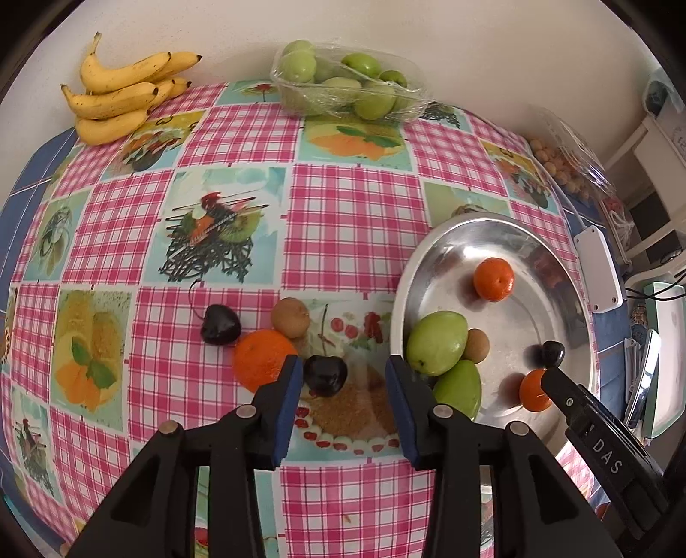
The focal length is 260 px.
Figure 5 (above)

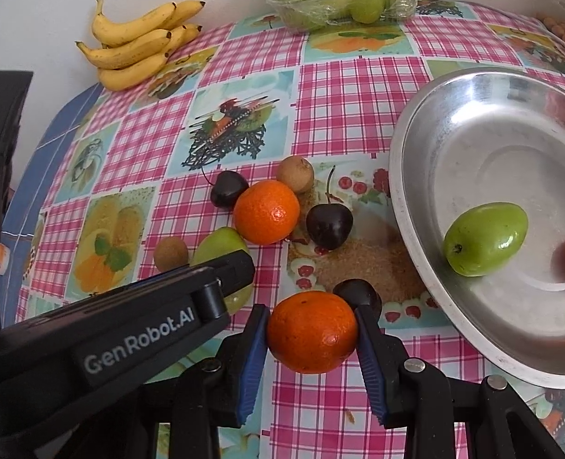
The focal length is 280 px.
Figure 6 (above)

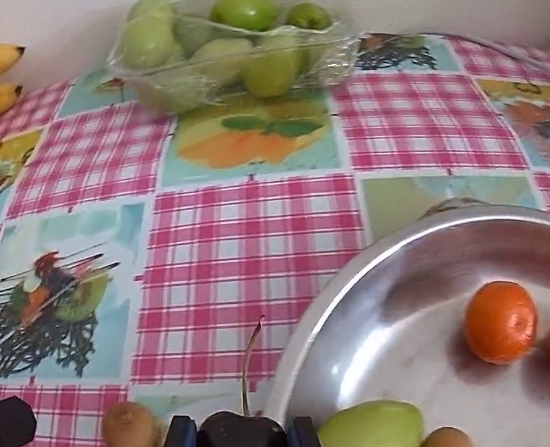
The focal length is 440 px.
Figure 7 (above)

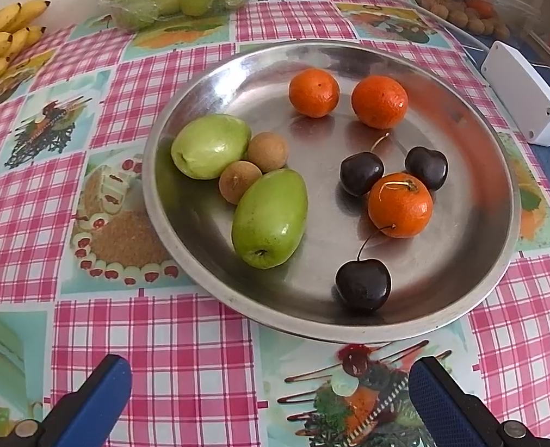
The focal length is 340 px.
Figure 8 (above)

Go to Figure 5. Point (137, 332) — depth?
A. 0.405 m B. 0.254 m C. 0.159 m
C. 0.159 m
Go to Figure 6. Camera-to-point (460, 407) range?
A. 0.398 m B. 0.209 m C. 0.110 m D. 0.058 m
D. 0.058 m
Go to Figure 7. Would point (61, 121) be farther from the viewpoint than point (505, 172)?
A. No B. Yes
B. Yes
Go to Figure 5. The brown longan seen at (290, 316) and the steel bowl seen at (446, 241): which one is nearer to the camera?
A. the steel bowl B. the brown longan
B. the brown longan
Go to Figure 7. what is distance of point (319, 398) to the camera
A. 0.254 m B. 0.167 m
B. 0.167 m
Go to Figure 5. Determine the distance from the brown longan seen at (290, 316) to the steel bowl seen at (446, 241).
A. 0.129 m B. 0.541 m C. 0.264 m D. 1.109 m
A. 0.129 m
